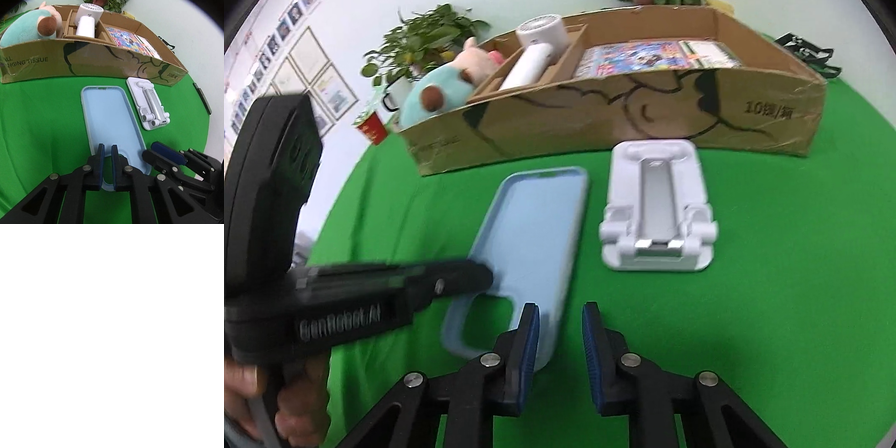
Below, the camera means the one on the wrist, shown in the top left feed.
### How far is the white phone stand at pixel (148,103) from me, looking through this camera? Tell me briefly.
7.1 inches.

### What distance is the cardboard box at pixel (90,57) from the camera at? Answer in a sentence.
That's 5.1 inches.

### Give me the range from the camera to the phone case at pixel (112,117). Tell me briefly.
6.0 inches or so.

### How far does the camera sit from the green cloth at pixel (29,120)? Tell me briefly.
About 4.2 inches.

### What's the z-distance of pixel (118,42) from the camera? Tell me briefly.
Roughly 7.9 inches.

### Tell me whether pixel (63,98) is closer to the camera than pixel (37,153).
no

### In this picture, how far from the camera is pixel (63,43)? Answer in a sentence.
I'd say 3.7 inches.

